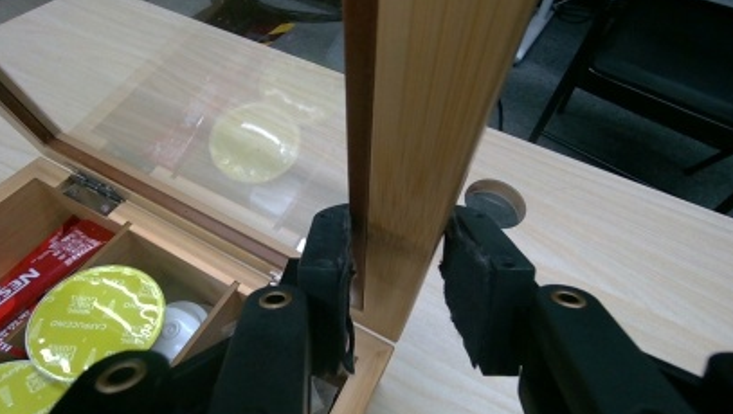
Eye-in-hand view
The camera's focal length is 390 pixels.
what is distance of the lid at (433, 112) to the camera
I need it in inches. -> The depth is 2.4 inches.
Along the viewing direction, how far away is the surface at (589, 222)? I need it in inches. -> It's 12.4 inches away.
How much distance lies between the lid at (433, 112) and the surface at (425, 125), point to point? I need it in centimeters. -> Straight line: 0.3 centimeters.
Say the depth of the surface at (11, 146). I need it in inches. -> The surface at (11, 146) sits about 12.7 inches away.
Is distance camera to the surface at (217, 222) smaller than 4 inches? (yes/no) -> no
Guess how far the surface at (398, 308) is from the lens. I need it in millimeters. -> About 134 millimeters from the camera.
